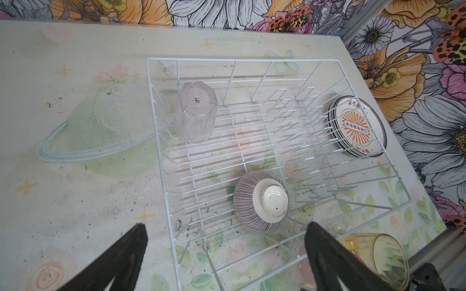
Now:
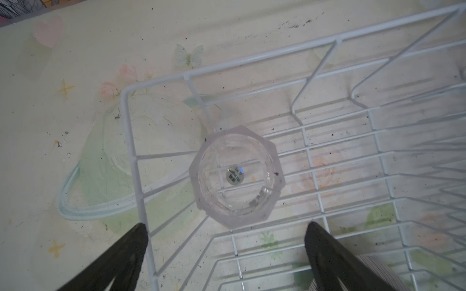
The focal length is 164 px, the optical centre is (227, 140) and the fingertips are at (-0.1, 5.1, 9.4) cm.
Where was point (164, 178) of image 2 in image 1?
[142, 134]
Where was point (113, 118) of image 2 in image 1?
[105, 94]
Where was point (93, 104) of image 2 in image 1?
[89, 83]
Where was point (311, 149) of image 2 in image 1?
[235, 124]
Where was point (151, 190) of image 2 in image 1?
[132, 139]
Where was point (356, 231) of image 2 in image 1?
[259, 169]
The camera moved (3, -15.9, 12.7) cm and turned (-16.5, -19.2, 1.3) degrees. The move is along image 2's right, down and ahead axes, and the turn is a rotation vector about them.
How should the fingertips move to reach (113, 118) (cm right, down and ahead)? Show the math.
Same point in image 1: (105, 94)
Lens distortion: small
With the camera's turn undone = (105, 94) rotated by (16.5, 19.2, -1.3) degrees = (166, 53)
Disparity in y = 53 - 118 = -65 px
Pixels from centre = 53 - 140 = -87 px
Depth = (focal length × move down - pixels from centre × move ahead) / disparity = (164 × (-15.9) - (-87) × 12.7) / (-65) = (-2607.6 - (-1104.9)) / (-65) = -1502.7 / (-65) = 23.1 cm
Right of the camera ≈ -16.0 cm
Down from the camera ≈ -2.8 cm
From the fingertips = (right, down, depth) - fingertips = (-16.0, -2.8, 23.1) - (-0.1, 5.1, 9.4) = (-15.9, -7.9, 13.7) cm
Between the fingers? no
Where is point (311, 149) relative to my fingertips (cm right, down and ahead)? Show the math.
Same point in image 1: (235, 124)
Lens distortion: small
With the camera's turn undone = (235, 124) rotated by (16.5, 19.2, -1.3) degrees = (296, 69)
Disparity in y = 69 - 149 = -80 px
Pixels from centre = 69 - 140 = -71 px
Depth = (focal length × move down - pixels from centre × move ahead) / disparity = (164 × (-15.9) - (-71) × 12.7) / (-80) = (-2607.6 - (-901.7)) / (-80) = -1705.9 / (-80) = 21.3 cm
Right of the camera = (x - centre x) × depth / focal length = (311 - 227) × 21.3 / 164 = 10.9 cm
Down from the camera = (y - centre y) × depth / focal length = (149 - 140) × 21.3 / 164 = 1.2 cm
From the fingertips = (right, down, depth) - fingertips = (10.9, 1.2, 21.3) - (-0.1, 5.1, 9.4) = (11.0, -3.9, 11.9) cm
Between the fingers? no
